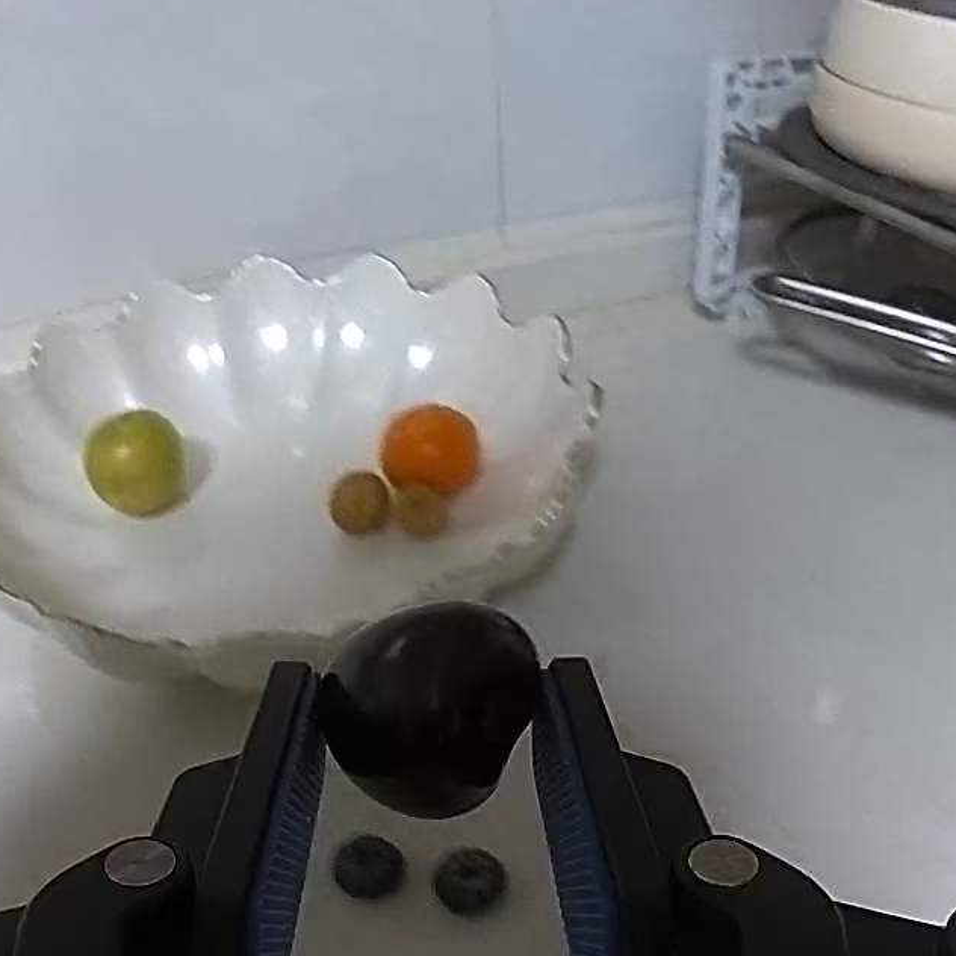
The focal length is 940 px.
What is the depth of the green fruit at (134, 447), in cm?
42.1
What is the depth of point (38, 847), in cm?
28.4
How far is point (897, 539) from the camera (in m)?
0.391
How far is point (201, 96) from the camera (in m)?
0.459
